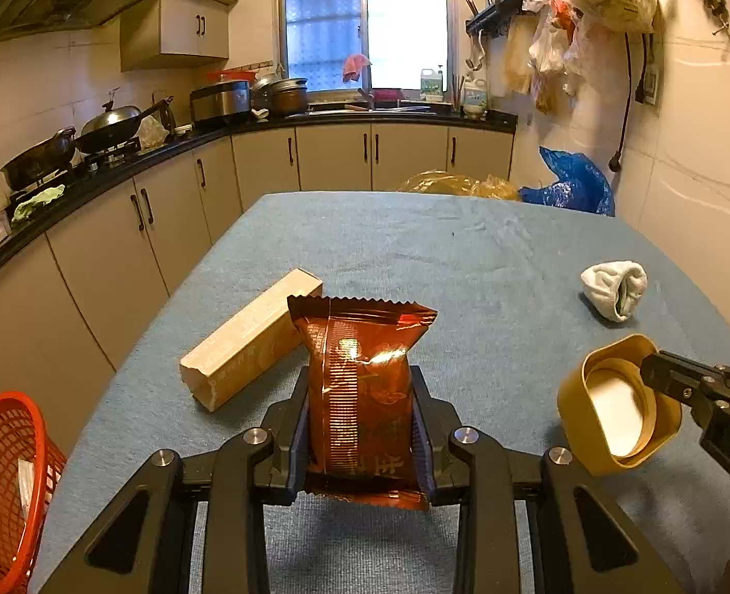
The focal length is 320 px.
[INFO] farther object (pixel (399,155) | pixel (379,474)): pixel (399,155)
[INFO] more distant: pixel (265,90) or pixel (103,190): pixel (265,90)
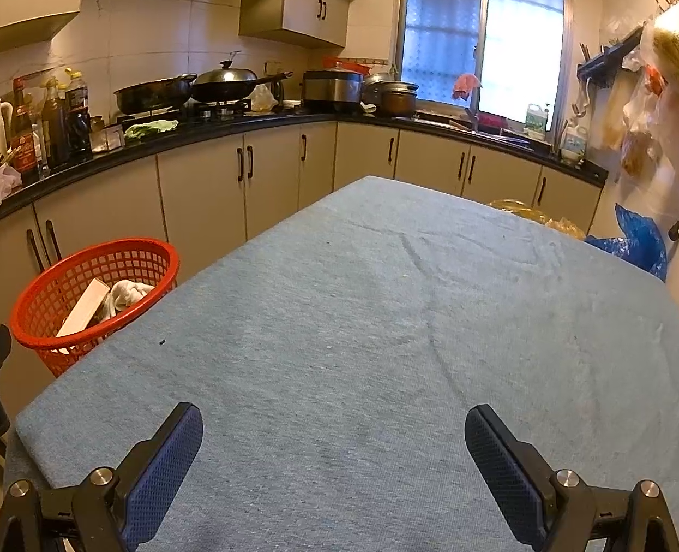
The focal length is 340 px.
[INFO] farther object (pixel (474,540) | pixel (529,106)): pixel (529,106)
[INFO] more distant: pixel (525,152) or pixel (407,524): pixel (525,152)
